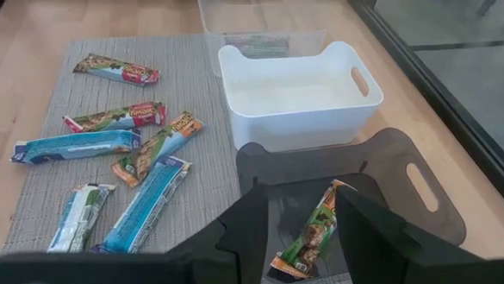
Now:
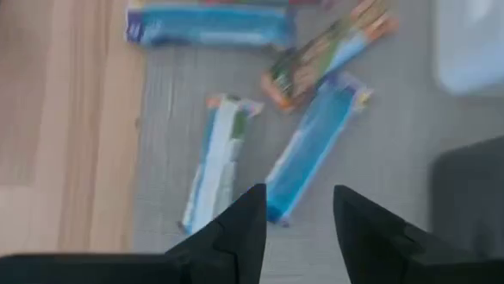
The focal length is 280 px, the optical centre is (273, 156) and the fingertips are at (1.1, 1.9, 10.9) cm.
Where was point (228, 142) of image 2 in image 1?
[84, 208]
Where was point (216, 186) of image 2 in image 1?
[70, 238]
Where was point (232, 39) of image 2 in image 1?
[91, 148]
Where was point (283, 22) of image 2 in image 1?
[128, 134]
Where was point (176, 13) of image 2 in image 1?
[51, 141]
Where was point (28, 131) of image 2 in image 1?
out of view
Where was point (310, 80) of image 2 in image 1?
[148, 162]
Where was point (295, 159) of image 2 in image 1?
[134, 208]
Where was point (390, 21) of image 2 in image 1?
[195, 124]
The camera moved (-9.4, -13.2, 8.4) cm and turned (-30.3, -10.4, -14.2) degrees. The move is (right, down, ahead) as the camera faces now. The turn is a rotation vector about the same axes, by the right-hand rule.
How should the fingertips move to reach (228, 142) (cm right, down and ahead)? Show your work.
Match in image 1: (84, 208)
Lens distortion: small
With the camera's turn undone = (84, 208) rotated by (30.3, 10.4, 14.2) degrees = (151, 16)
Shift in y = 16 − 142 = -126 px
Pixels from centre = 16 − 156 = -140 px
Depth = (focal length × move down − pixels from centre × move ahead) ÷ shift = (280 × (-13.2) − (-140) × 8.4) ÷ (-126) = (-3696 − (-1176)) ÷ (-126) = -2520 ÷ (-126) = 20.0 cm
Right of the camera = (x − centre x) × depth ÷ focal length = (228 − 273) × 20.0 ÷ 280 = -3.2 cm
Down from the camera = (y − centre y) × depth ÷ focal length = (142 − 156) × 20.0 ÷ 280 = -1.0 cm
Offset = (right, down, depth) − fingertips = (-3.2, -1.0, 20.0) − (1.1, 1.9, 10.9) = (-4.3, -2.9, 9.1) cm
Between the fingers? no
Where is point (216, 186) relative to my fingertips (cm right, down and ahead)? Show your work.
Match in image 1: (70, 238)
Lens distortion: small
With the camera's turn undone = (70, 238) rotated by (30.3, 10.4, 14.2) degrees = (140, 44)
Shift in y = 44 − 186 = -142 px
Pixels from centre = 44 − 156 = -112 px
Depth = (focal length × move down − pixels from centre × move ahead) ÷ shift = (280 × (-13.2) − (-112) × 8.4) ÷ (-142) = (-3696 − (-940.8)) ÷ (-142) = -2755.2 ÷ (-142) = 19.4 cm
Right of the camera = (x − centre x) × depth ÷ focal length = (216 − 273) × 19.4 ÷ 280 = -3.9 cm
Down from the camera = (y − centre y) × depth ÷ focal length = (186 − 156) × 19.4 ÷ 280 = 2.1 cm
Offset = (right, down, depth) − fingertips = (-3.9, 2.1, 19.4) − (1.1, 1.9, 10.9) = (-5.0, 0.2, 8.5) cm
Between the fingers? no
